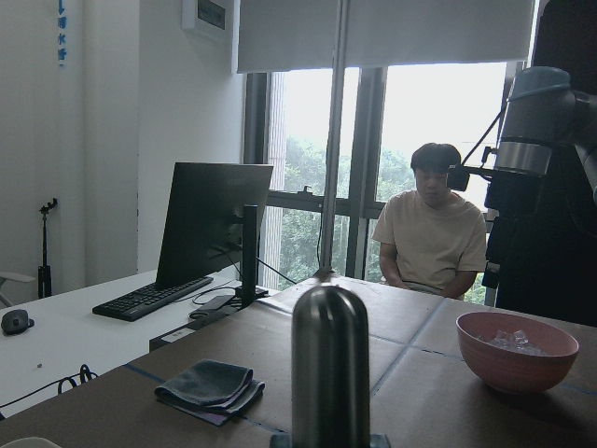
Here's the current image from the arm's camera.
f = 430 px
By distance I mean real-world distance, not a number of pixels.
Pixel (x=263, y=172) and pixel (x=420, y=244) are 98.7 cm apart.
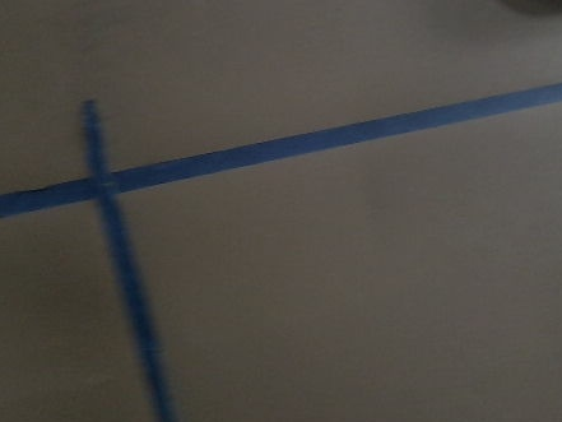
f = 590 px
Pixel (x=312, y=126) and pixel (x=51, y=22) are 13.2 cm apart.
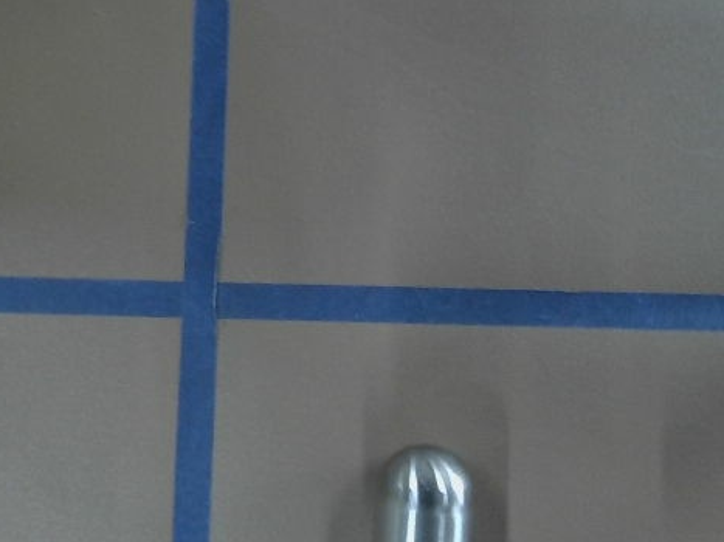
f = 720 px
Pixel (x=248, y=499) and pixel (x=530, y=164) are 11.8 cm apart.
